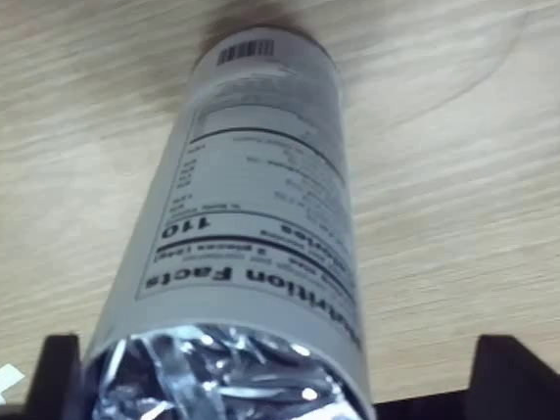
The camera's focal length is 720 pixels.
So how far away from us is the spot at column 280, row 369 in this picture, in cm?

14.7 cm

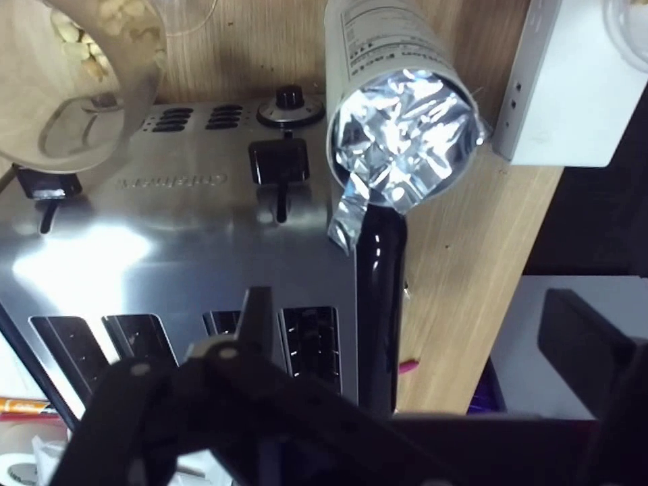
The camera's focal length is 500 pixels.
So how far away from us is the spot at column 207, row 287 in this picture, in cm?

29.2 cm

